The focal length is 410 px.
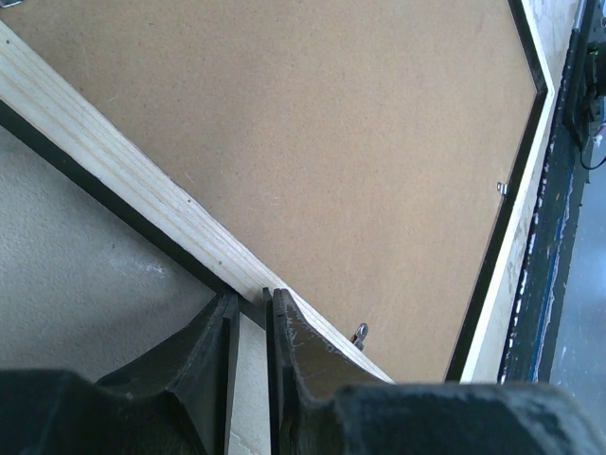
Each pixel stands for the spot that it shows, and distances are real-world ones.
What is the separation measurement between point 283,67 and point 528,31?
0.291 meters

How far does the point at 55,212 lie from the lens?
4.48 inches

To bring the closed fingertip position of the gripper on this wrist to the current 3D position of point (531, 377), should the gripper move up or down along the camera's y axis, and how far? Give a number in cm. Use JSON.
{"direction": "down", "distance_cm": 11.8}

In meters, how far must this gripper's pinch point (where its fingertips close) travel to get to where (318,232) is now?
0.050

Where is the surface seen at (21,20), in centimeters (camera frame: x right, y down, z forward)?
(-7.5, -5.5, 10.2)

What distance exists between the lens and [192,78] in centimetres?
13.6

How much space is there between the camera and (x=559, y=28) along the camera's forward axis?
0.444 metres

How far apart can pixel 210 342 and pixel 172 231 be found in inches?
1.70

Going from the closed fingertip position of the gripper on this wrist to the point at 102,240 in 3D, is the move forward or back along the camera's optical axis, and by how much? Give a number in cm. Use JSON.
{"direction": "back", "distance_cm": 2.3}

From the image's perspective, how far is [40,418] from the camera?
0.029 m

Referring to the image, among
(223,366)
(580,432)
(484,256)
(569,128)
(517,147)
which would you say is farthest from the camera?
(569,128)

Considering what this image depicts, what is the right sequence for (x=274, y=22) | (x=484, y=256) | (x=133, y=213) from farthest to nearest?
(x=484, y=256), (x=274, y=22), (x=133, y=213)

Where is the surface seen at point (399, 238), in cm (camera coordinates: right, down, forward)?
(5.3, 0.6, 23.1)

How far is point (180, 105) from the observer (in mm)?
133

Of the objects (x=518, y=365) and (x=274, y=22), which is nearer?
(x=274, y=22)

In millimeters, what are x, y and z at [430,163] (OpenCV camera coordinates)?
(77, -39, 255)

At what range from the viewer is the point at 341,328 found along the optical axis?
19.6cm

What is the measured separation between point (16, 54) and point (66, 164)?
1.16 inches

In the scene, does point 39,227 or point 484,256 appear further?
point 484,256

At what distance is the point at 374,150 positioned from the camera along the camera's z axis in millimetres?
212

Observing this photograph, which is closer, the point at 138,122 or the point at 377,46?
the point at 138,122

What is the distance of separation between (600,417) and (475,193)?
519mm

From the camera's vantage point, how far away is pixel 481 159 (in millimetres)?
308

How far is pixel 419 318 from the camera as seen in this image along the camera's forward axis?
0.816 ft

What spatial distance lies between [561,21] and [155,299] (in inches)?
20.18

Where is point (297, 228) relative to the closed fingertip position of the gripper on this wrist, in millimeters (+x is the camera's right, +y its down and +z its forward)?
(16, -26, 26)

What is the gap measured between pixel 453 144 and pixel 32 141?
0.243m
